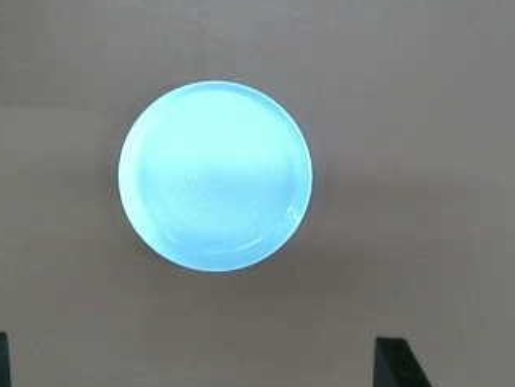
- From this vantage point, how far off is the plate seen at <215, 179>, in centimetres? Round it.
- About 61 centimeters from the camera.
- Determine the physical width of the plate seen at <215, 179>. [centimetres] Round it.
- Roughly 19 centimeters.
